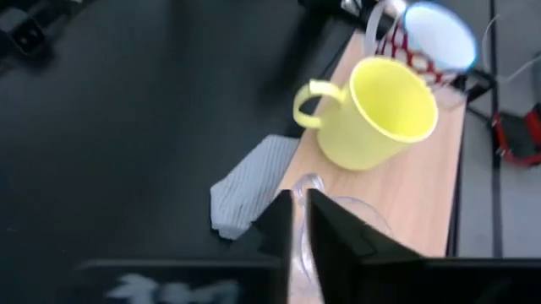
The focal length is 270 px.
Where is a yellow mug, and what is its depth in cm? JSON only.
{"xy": [380, 116], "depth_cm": 28.6}
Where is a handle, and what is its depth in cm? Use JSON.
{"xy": [318, 88], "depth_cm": 23.1}
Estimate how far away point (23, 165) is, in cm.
33.8
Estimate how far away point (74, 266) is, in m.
0.310
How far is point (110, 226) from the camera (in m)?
0.337
